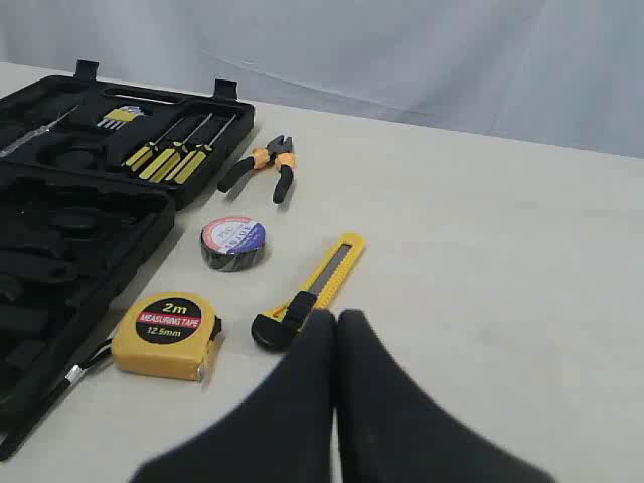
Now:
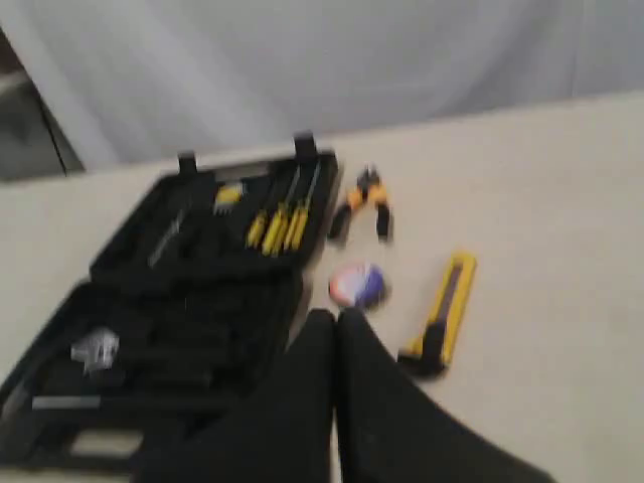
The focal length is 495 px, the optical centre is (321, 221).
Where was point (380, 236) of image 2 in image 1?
[275, 200]
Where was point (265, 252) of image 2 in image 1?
[143, 176]
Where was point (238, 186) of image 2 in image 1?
[138, 108]
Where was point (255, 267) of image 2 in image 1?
[124, 190]
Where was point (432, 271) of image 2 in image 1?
[319, 245]
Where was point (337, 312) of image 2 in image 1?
[203, 261]
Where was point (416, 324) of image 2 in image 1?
[285, 291]
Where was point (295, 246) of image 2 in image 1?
[180, 180]
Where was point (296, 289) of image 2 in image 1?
[162, 226]
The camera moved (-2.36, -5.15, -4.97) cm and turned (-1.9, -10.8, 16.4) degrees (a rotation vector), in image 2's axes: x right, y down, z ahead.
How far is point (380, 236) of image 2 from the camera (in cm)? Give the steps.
Same point in image 1: (275, 200)
Lens distortion: small
Corrected for the turn = (275, 200) rotated by (1.9, 10.8, -16.4) degrees = (361, 184)
Shift in y = 184 − 236 = -52 px
Pixels from centre = 184 − 221 = -37 px
Depth = (focal length × move down − pixels from centre × move ahead) ÷ shift = (495 × (-5.15) − (-37) × (-4.97)) ÷ (-52) = (-2549.25 − 183.89) ÷ (-52) = -2733.14 ÷ (-52) = 52.6 cm
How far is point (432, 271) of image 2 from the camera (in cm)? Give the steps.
Same point in image 1: (319, 245)
Lens distortion: small
Corrected for the turn = (319, 245) rotated by (1.9, 10.8, -16.4) degrees = (417, 215)
Shift in y = 215 − 271 = -56 px
Pixels from centre = 215 − 221 = -6 px
Depth = (focal length × move down − pixels from centre × move ahead) ÷ shift = (495 × (-5.15) − (-6) × (-4.97)) ÷ (-56) = (-2549.25 − 29.82) ÷ (-56) = -2579.07 ÷ (-56) = 46.1 cm
